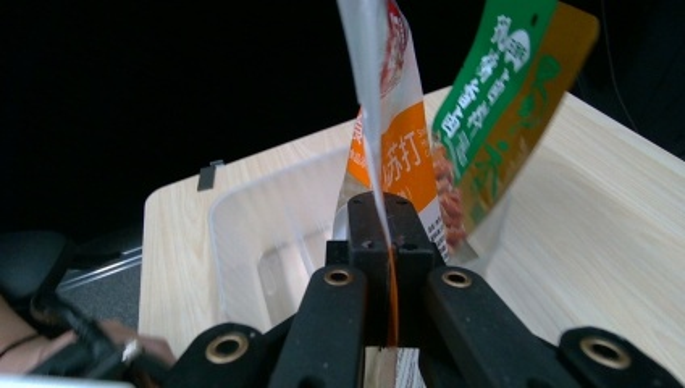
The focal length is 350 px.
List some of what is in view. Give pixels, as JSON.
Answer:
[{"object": "clear plastic bin", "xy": [267, 235]}]

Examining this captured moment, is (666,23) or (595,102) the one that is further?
(595,102)

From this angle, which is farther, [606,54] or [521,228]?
[606,54]

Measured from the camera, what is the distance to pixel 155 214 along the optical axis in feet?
1.494

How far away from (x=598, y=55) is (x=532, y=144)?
1.357 m

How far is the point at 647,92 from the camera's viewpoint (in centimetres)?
113.5

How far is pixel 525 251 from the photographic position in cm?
34.2

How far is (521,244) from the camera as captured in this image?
34.7 centimetres

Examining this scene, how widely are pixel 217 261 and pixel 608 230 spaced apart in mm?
367

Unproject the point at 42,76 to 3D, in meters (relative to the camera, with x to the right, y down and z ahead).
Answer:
(-0.640, -0.250, 0.746)

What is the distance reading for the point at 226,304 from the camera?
0.836ft

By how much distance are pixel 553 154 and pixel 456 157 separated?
0.211 metres

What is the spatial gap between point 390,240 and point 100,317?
134.9 centimetres

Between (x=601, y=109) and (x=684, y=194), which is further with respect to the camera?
(x=601, y=109)

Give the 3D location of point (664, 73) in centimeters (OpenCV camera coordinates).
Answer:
(98.2, -36.7, 106.5)

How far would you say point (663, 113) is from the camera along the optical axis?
1122 mm

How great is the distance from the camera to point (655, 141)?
46.52 inches

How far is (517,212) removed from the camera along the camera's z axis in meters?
0.373
